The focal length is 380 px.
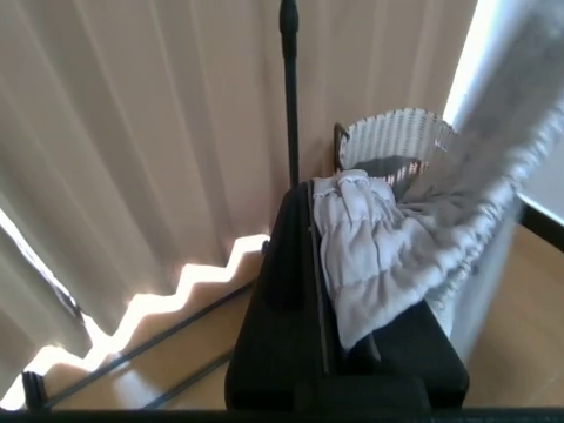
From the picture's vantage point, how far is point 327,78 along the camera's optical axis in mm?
1025

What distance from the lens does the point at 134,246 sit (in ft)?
3.239

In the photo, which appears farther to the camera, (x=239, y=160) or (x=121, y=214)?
(x=239, y=160)

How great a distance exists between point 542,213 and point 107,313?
4.654ft

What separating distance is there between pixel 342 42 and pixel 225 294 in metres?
0.799

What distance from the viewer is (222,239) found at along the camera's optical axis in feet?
3.783

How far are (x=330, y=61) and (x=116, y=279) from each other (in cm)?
81.1

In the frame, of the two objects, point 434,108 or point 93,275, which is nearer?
point 93,275

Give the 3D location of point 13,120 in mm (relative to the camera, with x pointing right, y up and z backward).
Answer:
(-479, 163, -704)

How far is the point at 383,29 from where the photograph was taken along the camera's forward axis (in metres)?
1.037

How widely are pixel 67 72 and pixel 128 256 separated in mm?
487

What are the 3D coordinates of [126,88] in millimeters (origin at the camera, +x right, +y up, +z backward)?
(-309, 246, -780)

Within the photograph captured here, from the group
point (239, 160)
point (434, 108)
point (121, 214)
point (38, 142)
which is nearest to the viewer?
point (38, 142)

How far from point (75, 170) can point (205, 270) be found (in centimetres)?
52.6

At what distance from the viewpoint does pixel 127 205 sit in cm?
89.9

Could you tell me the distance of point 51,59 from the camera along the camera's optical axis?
0.654 meters

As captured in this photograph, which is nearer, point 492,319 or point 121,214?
point 121,214

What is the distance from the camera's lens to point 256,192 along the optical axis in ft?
3.783

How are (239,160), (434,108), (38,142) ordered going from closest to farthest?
(38,142)
(239,160)
(434,108)

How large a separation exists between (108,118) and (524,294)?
1.233 m

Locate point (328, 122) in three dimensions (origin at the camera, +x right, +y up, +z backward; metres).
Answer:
(0.139, 0.260, -1.124)

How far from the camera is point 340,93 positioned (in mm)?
1086

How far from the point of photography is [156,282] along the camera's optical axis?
1.108 meters
